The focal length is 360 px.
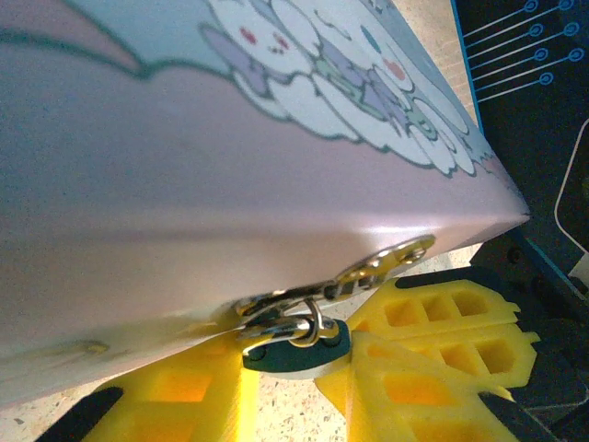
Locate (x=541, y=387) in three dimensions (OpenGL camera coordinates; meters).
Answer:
(0.067, -0.045, -0.097)

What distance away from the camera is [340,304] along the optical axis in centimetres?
22.0

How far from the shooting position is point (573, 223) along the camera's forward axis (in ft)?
0.374

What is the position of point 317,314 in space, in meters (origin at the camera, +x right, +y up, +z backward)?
(0.005, -0.020, -0.077)

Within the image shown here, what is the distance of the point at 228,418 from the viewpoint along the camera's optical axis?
0.194 ft

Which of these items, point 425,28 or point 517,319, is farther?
point 425,28

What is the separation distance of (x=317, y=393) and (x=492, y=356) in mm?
109

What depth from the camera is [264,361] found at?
79mm

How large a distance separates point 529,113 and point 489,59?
11.1 centimetres

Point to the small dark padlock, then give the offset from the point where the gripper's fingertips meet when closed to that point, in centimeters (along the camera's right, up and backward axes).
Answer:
(294, 354), offset (-0.1, 0.5, 1.3)

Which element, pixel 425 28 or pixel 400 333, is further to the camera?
pixel 425 28

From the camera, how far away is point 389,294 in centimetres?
12.7

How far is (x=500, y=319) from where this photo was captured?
0.375ft

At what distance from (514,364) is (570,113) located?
583mm

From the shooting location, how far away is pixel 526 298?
0.125m

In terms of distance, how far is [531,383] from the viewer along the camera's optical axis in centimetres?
9.8

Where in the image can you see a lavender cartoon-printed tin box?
(185,183)

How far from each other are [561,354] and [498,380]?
0.88 inches

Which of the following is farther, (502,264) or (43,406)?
(502,264)
